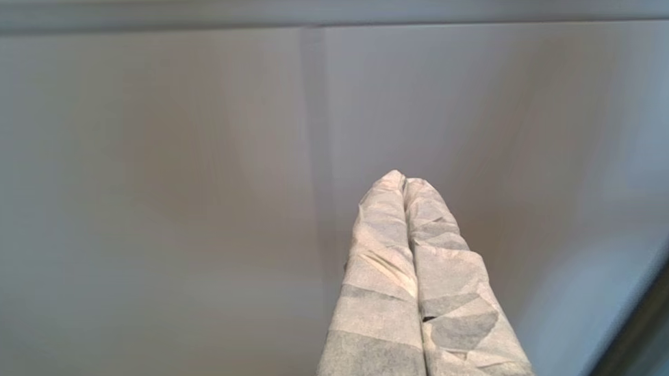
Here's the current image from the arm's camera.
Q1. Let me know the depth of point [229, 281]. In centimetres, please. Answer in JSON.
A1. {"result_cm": 66.5}

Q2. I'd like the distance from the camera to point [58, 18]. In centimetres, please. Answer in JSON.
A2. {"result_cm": 43.2}

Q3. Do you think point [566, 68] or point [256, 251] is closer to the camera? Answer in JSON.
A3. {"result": "point [566, 68]"}

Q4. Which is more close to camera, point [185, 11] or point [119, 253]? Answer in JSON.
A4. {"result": "point [185, 11]"}

